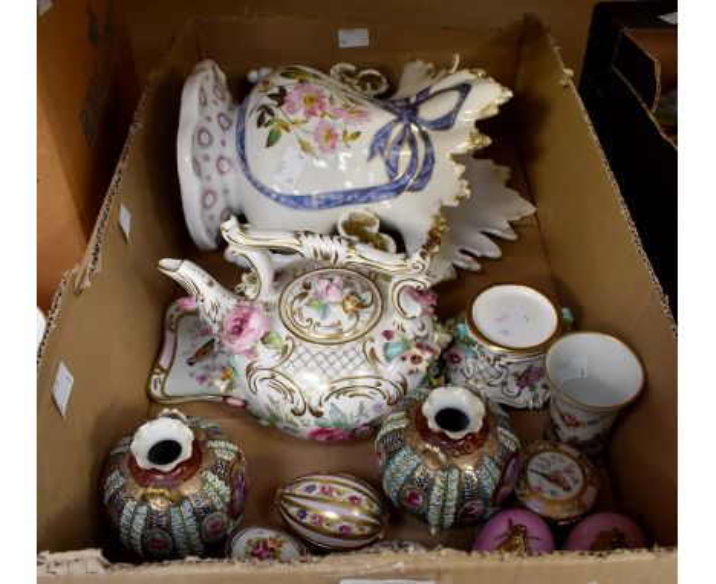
(1) For a two-finger grasp, how wide is the teapot lid?
Solution: Approx. 9.2 centimeters.
(2) What's the overall length of the oval lidded box at (332, 511)?
Solution: Approx. 9.7 centimeters.
(3) The oval lidded box at (332, 511) is how far from the camera?
Solution: Approx. 104.5 centimeters.
(4) What's the distance to the teapot lid from the camera position?
Solution: Approx. 108.1 centimeters.
